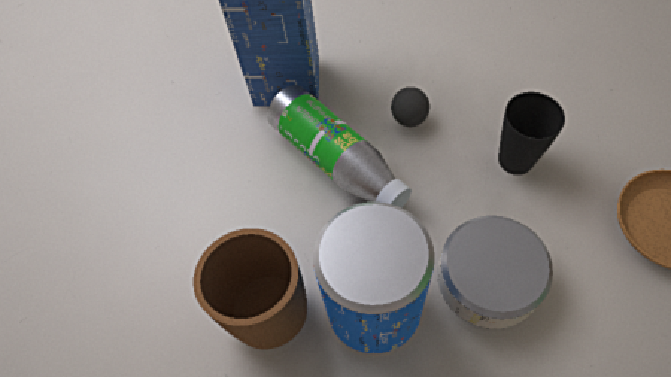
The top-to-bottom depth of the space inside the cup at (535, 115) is 6.2 centimeters.
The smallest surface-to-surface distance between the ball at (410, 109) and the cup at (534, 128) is 6.9 centimeters.
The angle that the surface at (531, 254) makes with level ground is 0°.
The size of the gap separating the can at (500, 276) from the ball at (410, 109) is 11.2 centimeters.
